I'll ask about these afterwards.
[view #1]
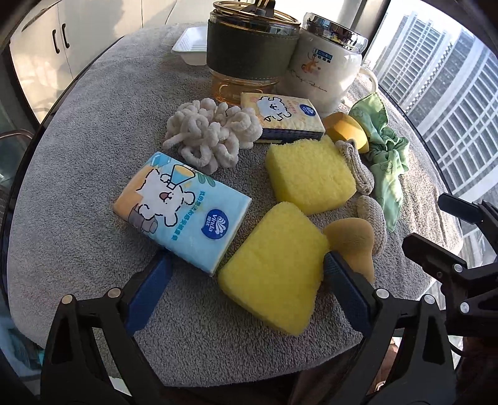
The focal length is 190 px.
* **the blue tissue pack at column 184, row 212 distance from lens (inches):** 4.1
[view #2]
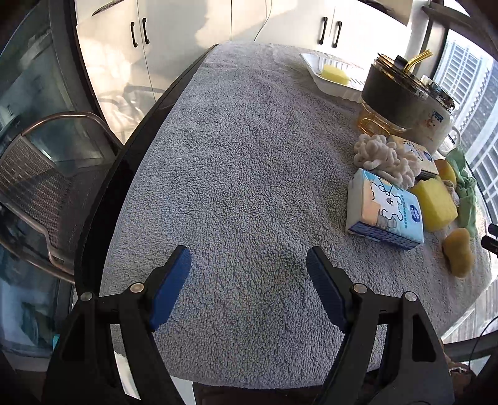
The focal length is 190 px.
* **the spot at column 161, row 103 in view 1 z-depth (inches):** 7.1
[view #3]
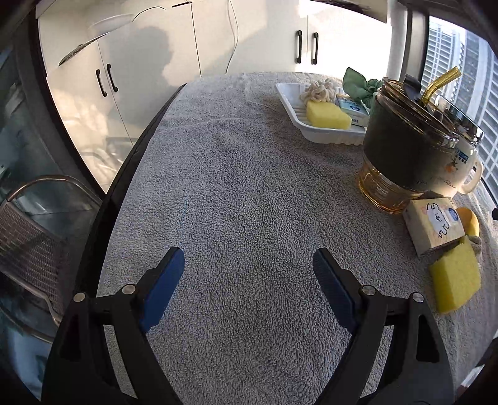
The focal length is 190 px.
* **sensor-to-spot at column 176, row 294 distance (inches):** 4.8
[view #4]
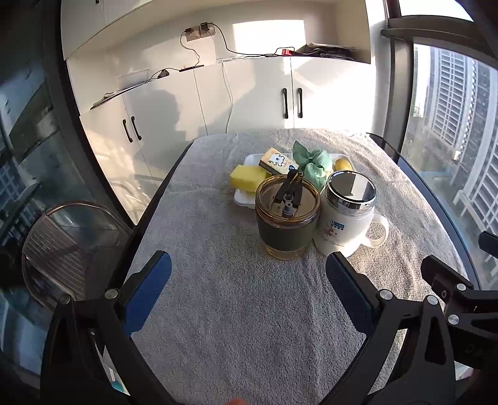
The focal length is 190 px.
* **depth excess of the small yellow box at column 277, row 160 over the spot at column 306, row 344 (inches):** 8.0
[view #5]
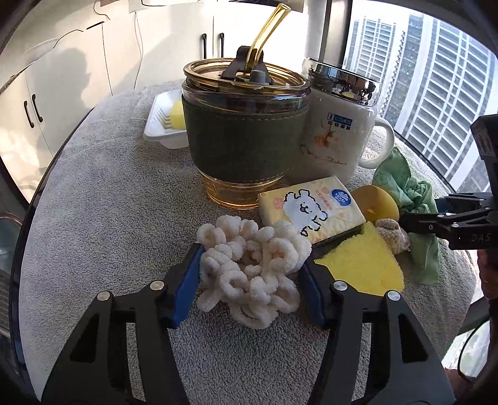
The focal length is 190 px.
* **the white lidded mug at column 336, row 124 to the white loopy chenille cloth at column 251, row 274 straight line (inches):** 4.8
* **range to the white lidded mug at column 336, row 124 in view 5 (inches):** 5.1
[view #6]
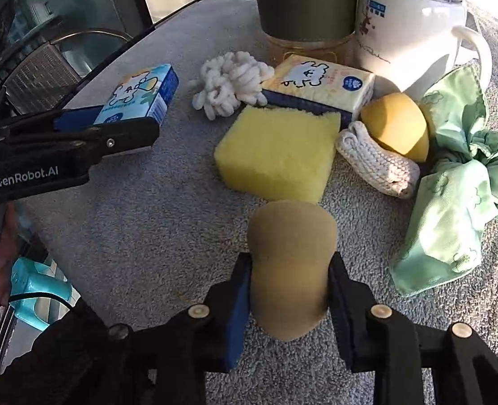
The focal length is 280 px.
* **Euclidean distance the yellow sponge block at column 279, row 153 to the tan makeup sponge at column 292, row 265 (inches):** 2.9
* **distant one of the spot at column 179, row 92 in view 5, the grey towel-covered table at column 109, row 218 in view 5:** spot at column 179, row 92 in view 5
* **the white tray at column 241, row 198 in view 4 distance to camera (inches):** 15.0
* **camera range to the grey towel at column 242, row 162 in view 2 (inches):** 6.8
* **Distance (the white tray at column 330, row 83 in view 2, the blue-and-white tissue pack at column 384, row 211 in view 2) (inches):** 8.8
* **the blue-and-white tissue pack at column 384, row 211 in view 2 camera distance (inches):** 4.7
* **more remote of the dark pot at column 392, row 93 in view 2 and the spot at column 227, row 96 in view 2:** spot at column 227, row 96 in view 2
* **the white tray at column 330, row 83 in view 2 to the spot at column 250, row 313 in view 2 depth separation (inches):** 5.2
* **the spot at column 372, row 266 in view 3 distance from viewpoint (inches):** 4.9
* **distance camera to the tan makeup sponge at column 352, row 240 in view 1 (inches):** 4.3
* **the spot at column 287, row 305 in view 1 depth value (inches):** 3.5
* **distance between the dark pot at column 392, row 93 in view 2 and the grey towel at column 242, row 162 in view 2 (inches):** 7.5
